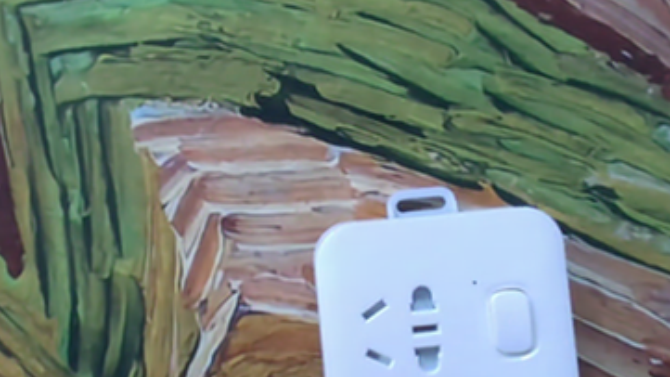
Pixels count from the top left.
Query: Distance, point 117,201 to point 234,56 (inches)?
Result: 2.3
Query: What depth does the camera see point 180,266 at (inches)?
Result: 10.3
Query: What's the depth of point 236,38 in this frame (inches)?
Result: 10.4
